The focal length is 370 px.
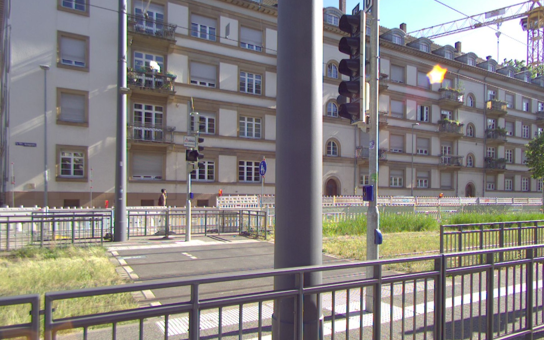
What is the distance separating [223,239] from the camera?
12001 millimetres

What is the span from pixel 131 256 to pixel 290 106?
7.48 metres

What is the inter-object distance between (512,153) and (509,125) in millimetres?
3338

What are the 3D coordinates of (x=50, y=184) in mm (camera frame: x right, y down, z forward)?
(-12619, 802, 21264)

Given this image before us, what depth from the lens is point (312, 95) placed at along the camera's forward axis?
259 centimetres

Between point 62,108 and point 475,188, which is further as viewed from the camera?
point 475,188

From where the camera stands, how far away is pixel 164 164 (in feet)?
79.9

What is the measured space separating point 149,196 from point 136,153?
274 cm

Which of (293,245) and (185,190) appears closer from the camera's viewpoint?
(293,245)

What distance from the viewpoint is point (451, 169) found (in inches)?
1505

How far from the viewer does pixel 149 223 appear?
14.8 metres

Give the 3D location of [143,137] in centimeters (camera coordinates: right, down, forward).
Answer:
(-826, -199, 2392)

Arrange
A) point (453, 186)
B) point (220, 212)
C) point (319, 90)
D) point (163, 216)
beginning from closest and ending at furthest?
point (319, 90)
point (163, 216)
point (220, 212)
point (453, 186)

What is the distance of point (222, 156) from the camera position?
2629cm

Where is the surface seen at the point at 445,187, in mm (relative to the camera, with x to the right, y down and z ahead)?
(18084, 1726, 37670)

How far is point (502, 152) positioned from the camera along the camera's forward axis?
4328 cm

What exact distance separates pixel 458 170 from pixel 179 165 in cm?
2981

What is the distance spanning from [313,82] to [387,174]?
33.1m

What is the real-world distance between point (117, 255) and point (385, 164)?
2882 cm

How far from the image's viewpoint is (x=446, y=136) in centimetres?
3811

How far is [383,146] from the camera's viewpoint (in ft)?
110

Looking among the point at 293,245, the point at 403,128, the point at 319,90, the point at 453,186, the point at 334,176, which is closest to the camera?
the point at 319,90
